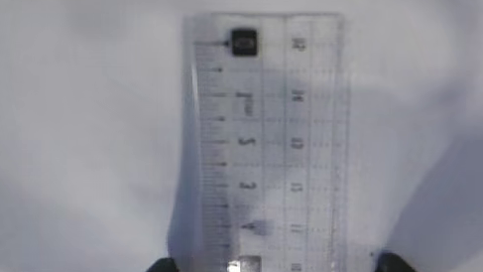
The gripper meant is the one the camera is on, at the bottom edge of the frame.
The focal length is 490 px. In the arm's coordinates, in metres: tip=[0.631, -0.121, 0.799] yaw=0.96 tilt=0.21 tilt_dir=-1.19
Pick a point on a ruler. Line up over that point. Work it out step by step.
Ruler: at (268, 77)
Going straight down, the gripper lands at: (272, 270)
Error right in the picture ≈ -0.001 m
Error up in the picture ≈ 0.049 m
Picture right, in the arm's axes = (cos(yaw), sin(yaw)) = (cos(0.96), sin(0.96)) = (0.574, 0.819)
Picture up, in the arm's axes = (-sin(yaw), cos(yaw)) = (-0.819, 0.574)
Move = error right × picture right + error up × picture up = -0.001 × (0.574, 0.819) + 0.049 × (-0.819, 0.574) = (-0.041, 0.027) m
Goal = tip + move = (0.631, -0.121) + (-0.041, 0.027) = (0.590, -0.094) m
Distance to move = √((-0.041)² + 0.027²) = 0.049 m
Lined up before moving (within 0.02 m)? 0.049 ≥ 0.02, so no
